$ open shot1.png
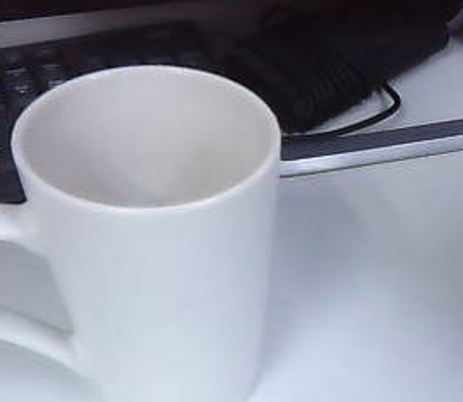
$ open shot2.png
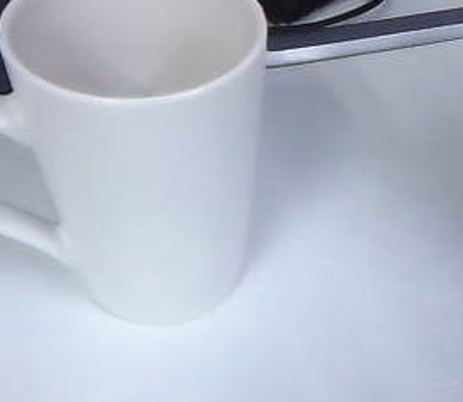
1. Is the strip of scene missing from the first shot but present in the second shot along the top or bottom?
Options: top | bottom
bottom
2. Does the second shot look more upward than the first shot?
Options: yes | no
no
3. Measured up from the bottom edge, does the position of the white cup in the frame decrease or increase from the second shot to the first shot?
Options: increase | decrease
decrease
